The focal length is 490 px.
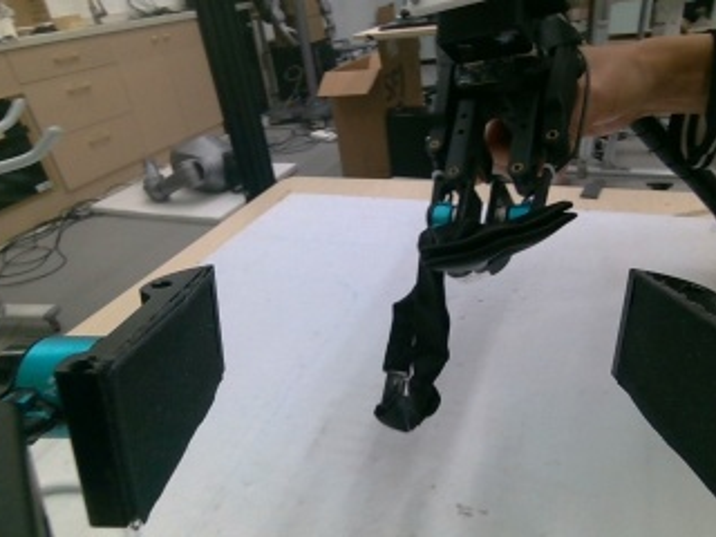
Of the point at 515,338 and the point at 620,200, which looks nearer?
the point at 515,338

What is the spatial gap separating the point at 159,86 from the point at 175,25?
41.5cm

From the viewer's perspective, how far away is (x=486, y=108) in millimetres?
255

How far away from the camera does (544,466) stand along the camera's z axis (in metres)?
0.265

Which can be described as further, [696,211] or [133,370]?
[696,211]

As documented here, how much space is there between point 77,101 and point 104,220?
66.8cm

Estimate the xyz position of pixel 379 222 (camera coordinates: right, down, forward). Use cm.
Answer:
(2.5, -5.3, 56.2)

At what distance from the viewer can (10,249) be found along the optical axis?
7.396ft

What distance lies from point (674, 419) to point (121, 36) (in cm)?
325.0

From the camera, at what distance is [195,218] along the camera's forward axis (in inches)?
87.06

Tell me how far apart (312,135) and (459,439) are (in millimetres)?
3121

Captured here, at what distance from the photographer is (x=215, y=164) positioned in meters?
2.314

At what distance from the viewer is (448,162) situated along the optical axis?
0.248 metres

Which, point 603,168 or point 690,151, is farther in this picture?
point 603,168

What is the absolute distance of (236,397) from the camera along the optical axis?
347 millimetres

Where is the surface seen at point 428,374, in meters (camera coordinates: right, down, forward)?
(0.031, 0.046, 0.210)

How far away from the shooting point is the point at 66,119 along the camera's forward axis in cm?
248.5
